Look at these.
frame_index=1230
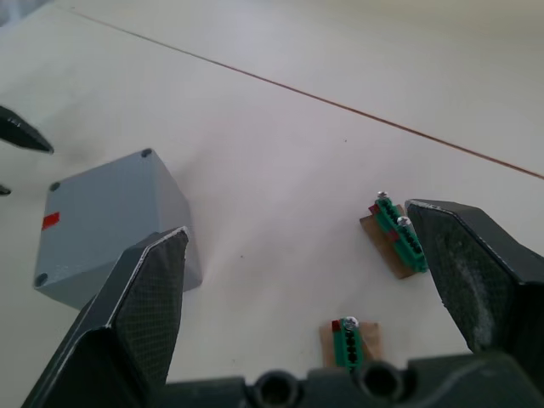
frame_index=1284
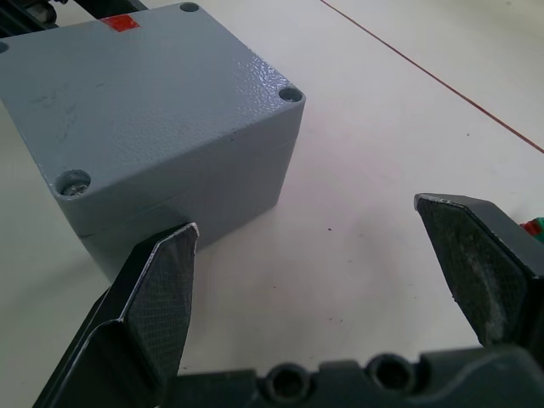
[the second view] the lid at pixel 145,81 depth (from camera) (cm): 9.2
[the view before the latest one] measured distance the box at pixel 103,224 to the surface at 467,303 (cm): 15.6
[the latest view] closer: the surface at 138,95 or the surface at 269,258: surface at 138,95
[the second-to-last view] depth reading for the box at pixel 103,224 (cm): 16.2
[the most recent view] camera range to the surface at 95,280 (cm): 10.6
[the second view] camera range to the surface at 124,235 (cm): 8.0
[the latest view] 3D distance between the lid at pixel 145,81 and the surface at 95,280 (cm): 6.5
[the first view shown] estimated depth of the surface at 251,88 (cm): 30.3
